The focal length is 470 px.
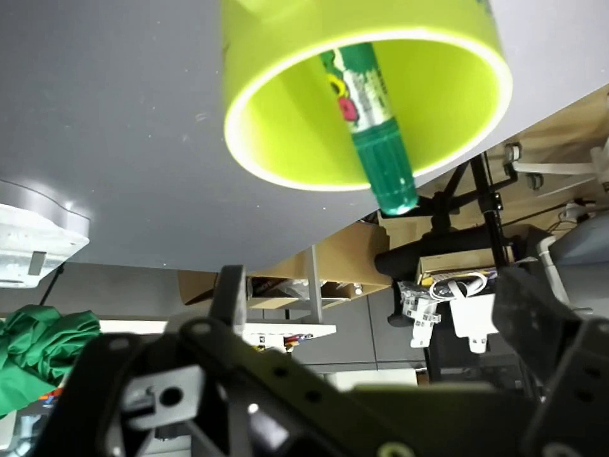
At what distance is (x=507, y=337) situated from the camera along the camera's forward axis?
15.3 centimetres

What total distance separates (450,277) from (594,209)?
1147mm

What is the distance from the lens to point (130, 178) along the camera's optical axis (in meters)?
0.37

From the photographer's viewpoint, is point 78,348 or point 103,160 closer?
point 103,160

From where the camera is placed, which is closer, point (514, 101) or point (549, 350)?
point (549, 350)

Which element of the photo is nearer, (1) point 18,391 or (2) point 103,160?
(2) point 103,160

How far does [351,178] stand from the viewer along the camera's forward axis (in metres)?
0.18

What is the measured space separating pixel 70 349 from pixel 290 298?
1.11 meters

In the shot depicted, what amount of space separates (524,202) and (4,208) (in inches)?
112.72

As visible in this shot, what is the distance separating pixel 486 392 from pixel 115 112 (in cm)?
26.0

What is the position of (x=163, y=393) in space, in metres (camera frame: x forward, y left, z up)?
(0.112, 0.034, -0.040)

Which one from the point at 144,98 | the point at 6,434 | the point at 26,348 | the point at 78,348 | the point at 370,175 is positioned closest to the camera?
the point at 370,175

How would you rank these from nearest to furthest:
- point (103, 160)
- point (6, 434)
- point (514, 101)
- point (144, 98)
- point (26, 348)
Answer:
point (144, 98)
point (514, 101)
point (103, 160)
point (26, 348)
point (6, 434)

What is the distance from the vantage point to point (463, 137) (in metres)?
0.15

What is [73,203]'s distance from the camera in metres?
0.41

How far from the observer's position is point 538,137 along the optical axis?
218.1 centimetres

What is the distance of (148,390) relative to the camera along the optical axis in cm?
10.9

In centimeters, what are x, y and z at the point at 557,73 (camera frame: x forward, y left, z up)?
(28.0, -14.8, 9.1)

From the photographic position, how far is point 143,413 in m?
0.11

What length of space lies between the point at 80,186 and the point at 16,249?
5.47 inches

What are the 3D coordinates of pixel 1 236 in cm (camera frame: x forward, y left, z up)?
(41.5, 27.7, -0.7)

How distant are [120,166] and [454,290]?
2028mm

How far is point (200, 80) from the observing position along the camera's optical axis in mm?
257
